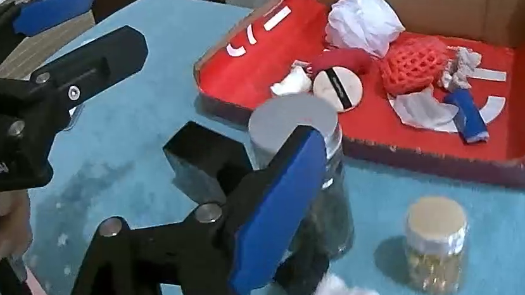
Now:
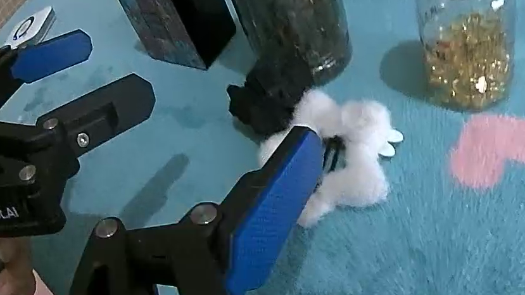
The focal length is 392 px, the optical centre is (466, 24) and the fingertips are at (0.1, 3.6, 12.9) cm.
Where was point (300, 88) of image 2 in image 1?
[321, 273]
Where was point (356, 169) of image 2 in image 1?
out of view
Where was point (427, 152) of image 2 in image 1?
out of view
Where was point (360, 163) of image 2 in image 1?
out of view
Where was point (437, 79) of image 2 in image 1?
[414, 276]
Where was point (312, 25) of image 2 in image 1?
[330, 225]
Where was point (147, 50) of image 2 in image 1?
[187, 195]
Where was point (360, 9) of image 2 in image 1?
[361, 199]
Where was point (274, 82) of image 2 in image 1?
[303, 270]
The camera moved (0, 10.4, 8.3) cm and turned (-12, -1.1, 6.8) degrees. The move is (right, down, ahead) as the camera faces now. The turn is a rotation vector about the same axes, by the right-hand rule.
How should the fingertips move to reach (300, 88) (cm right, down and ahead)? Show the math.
In image 1: (321, 273)
Lens distortion: too large to triangulate
Depth ≈ 16.3 cm
Right of the camera ≈ -7.4 cm
Down from the camera ≈ 2.9 cm
Offset = (right, down, depth) - fingertips = (-7.4, 2.9, 16.3) - (0.1, 3.6, 12.9) = (-7.5, -0.7, 3.4) cm
Between the fingers? no
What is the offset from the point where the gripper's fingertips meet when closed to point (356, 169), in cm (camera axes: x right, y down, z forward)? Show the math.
In image 1: out of view, so can't triangulate
Depth ≈ 14.4 cm
Right of the camera ≈ -4.4 cm
Down from the camera ≈ 5.8 cm
Offset = (right, down, depth) - fingertips = (-4.4, 5.8, 14.4) - (0.1, 3.6, 12.9) = (-4.5, 2.2, 1.5) cm
Between the fingers? no
